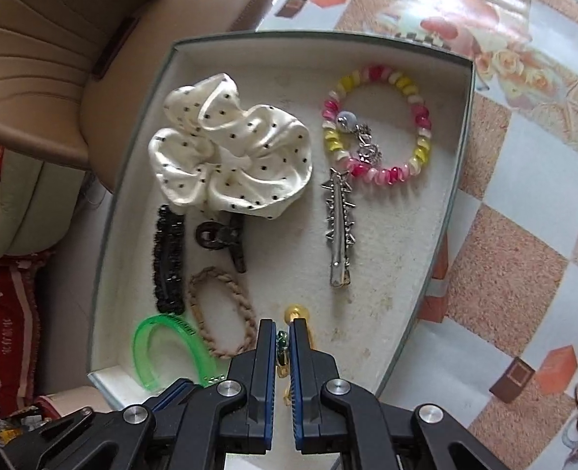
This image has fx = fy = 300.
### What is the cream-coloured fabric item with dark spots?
It is a scrunchie.

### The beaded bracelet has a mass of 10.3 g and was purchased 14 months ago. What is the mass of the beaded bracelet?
10.3 g

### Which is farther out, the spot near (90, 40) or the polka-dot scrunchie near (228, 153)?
the spot near (90, 40)

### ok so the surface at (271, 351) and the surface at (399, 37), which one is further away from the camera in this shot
the surface at (399, 37)

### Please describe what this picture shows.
A black gripper is positioned over a white tray holding hair accessories and jewellery, which rests on a surface with a checked pattern.

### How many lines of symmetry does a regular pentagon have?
A regular pentagon has five lines of symmetry.

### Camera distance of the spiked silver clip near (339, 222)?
15.2 cm

